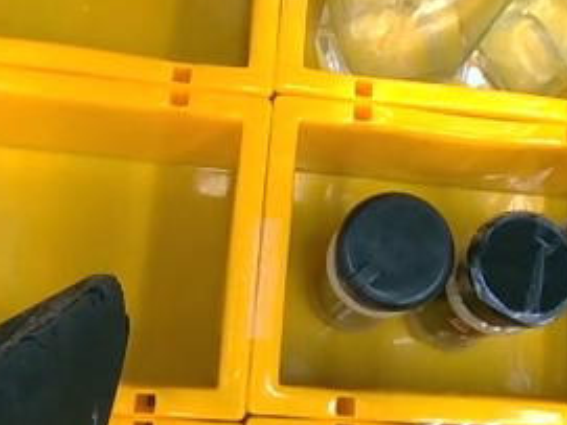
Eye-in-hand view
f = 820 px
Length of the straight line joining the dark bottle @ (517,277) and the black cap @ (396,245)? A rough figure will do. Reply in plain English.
0.04 m
